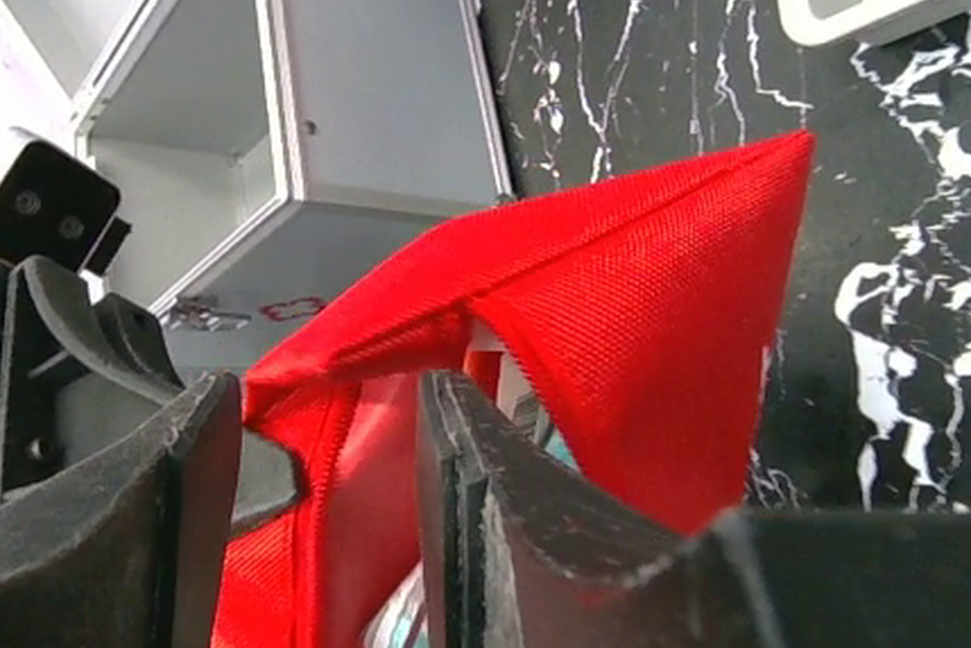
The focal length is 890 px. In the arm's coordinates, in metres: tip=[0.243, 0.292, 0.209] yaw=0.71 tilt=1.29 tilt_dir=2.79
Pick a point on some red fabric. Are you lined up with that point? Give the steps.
Red fabric: pixel (632, 288)
Where the gripper would land if it went straight down: (913, 388)
Gap right in the picture ≈ 0.017 m (measured in the arm's xy plane; from this camera angle, the point appears left of the landing spot)
Gap up in the picture ≈ 0.018 m
Picture right, in the arm's axes = (cos(yaw), sin(yaw)) = (cos(0.71), sin(0.71)) = (0.758, 0.652)
Picture up, in the arm's axes = (-sin(yaw), cos(yaw)) = (-0.652, 0.758)
Move = gap right × picture right + gap up × picture up = 0.017 × (0.758, 0.652) + 0.018 × (-0.652, 0.758) = (0.001, 0.025) m
New position = tip + move = (0.243, 0.292) + (0.001, 0.025) = (0.244, 0.317) m
Distance to move = √(0.001² + 0.025²) = 0.025 m
Lined up (within 0.02 m)? 0.025 ≥ 0.02, so no
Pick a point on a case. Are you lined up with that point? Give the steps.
Case: pixel (286, 118)
Where the gripper would land if it went straight down: (913, 388)
Gap right in the picture ≈ -0.160 m
Gap up in the picture ≈ 0.101 m
Picture right, in the arm's axes = (cos(yaw), sin(yaw)) = (cos(0.71), sin(0.71)) = (0.758, 0.652)
Picture up, in the arm's axes = (-sin(yaw), cos(yaw)) = (-0.652, 0.758)
Move = gap right × picture right + gap up × picture up = -0.160 × (0.758, 0.652) + 0.101 × (-0.652, 0.758) = (-0.187, -0.028) m
New position = tip + move = (0.243, 0.292) + (-0.187, -0.028) = (0.056, 0.264) m
Distance to move = √((-0.187)² + (-0.028)²) = 0.189 m
Lined up (within 0.02 m)? 0.189 ≥ 0.02, so no
